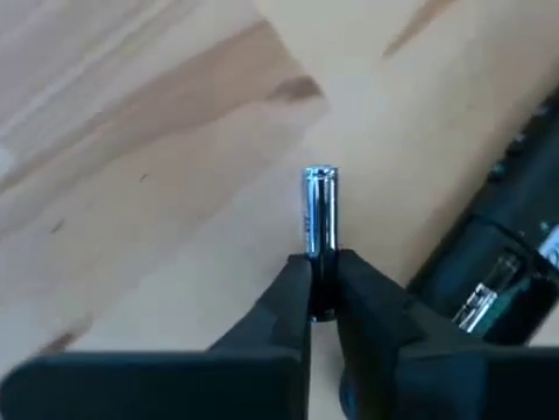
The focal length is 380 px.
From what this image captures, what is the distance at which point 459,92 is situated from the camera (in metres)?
0.102

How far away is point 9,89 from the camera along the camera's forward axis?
0.085 m

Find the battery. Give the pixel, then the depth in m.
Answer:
(320, 216), 0.095 m

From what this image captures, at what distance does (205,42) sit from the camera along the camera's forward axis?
0.296 ft

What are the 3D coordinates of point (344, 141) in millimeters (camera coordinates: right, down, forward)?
(17, -18, 99)

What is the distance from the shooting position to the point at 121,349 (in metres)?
0.097

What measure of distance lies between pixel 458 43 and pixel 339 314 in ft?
0.256

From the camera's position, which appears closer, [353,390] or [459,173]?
[353,390]

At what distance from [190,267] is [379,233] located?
51mm

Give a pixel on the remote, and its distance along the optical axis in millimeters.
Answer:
(551, 250), 91 millimeters

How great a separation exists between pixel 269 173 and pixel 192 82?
2.9 cm

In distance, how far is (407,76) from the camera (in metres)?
0.099

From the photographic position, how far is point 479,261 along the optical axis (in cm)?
9.4

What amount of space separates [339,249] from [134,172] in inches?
2.21

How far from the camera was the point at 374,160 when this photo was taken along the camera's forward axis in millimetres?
101

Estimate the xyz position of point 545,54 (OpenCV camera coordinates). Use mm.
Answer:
(75, -44, 105)

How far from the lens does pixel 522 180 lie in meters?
0.094
